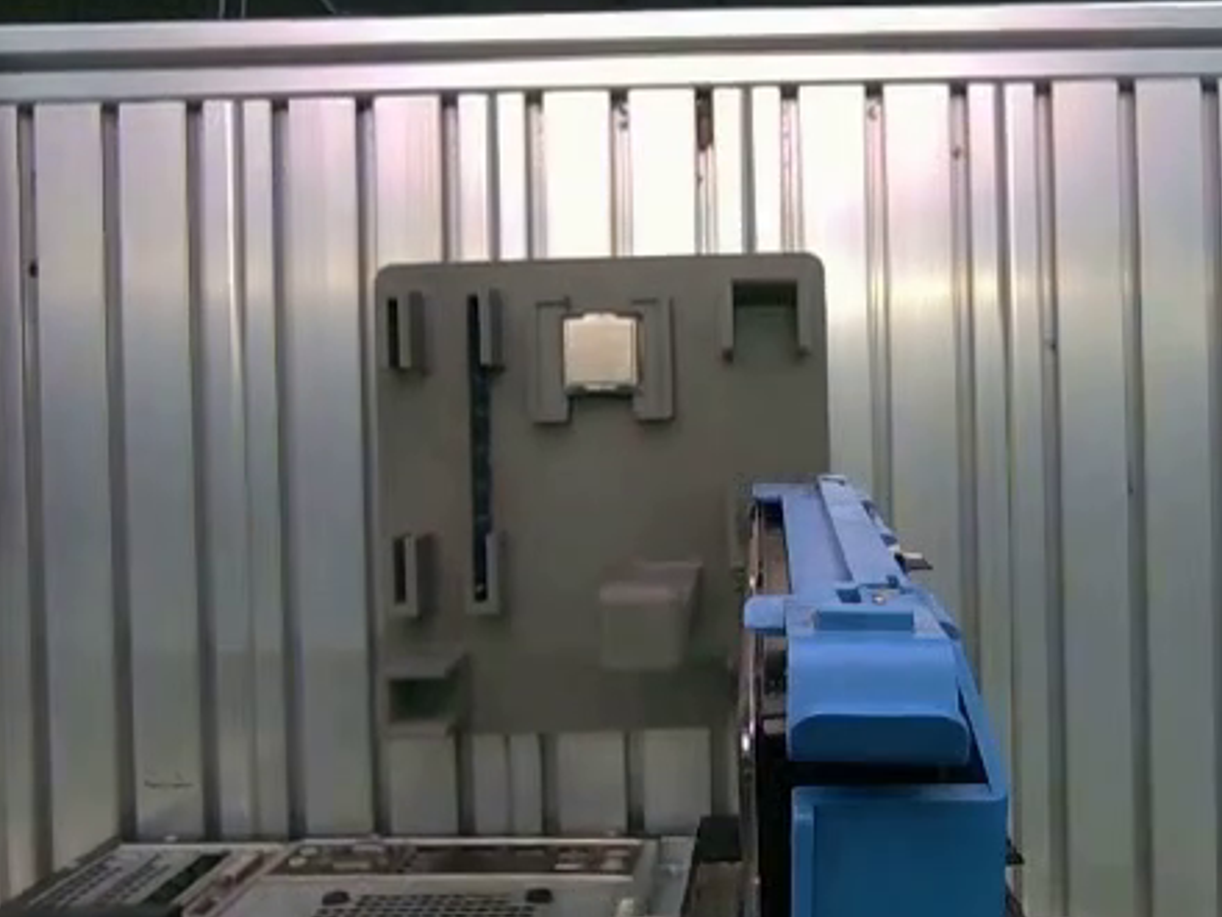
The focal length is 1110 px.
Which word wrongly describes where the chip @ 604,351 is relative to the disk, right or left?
right
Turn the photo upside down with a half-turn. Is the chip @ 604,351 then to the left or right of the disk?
right
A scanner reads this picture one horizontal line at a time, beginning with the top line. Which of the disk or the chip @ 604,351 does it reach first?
the chip
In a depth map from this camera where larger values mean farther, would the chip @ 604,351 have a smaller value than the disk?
no
